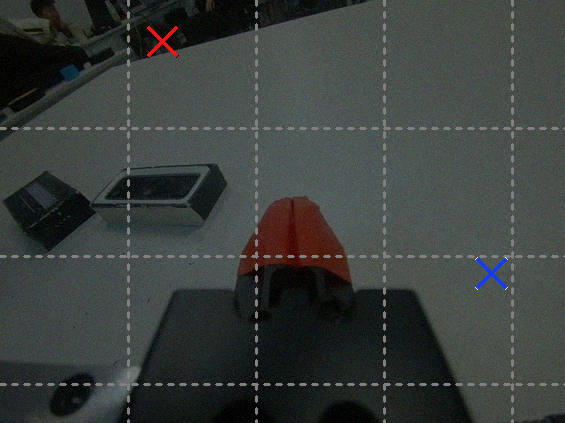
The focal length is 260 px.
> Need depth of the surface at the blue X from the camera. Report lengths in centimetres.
12.4
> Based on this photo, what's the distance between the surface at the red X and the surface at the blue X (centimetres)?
302.3
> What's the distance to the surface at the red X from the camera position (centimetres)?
231.5
